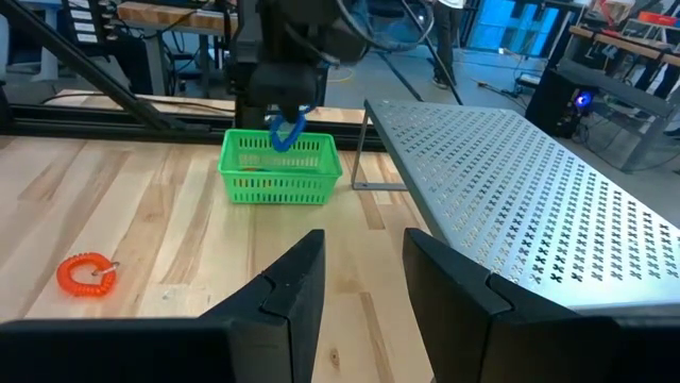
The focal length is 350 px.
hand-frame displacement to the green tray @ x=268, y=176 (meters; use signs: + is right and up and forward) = -0.098, -0.076, 0.309
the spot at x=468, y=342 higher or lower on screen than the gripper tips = lower
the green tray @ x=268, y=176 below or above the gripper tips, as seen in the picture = above
